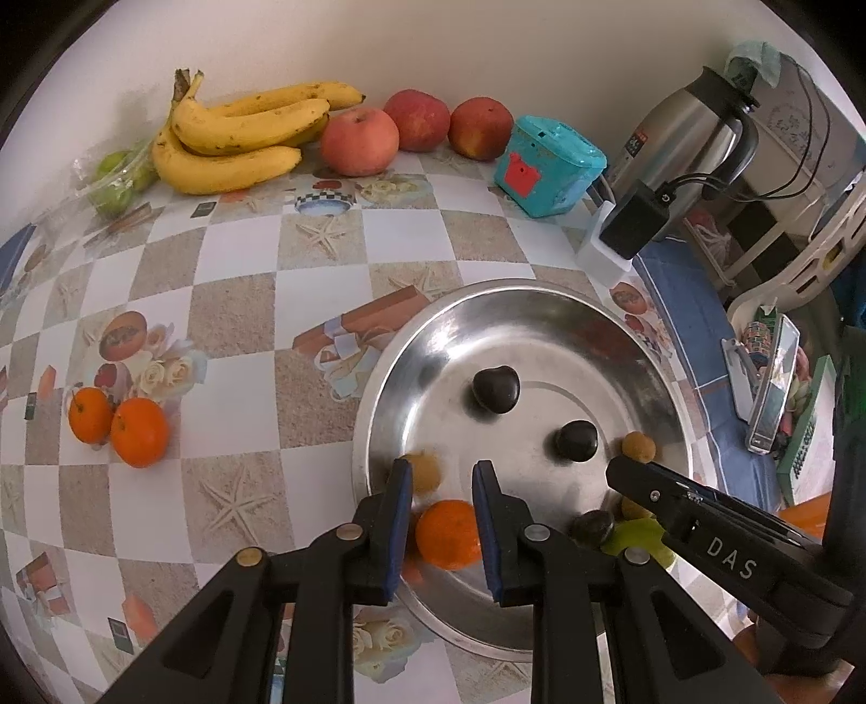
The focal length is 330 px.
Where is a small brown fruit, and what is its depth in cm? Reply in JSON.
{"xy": [425, 471], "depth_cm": 17.6}
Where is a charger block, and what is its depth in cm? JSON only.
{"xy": [634, 220], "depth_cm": 22.8}
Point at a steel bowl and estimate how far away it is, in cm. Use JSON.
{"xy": [542, 304], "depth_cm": 21.8}
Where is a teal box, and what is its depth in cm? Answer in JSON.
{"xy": [547, 168], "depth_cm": 24.4}
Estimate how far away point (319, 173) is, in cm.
25.9
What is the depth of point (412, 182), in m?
0.275
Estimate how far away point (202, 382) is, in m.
0.169
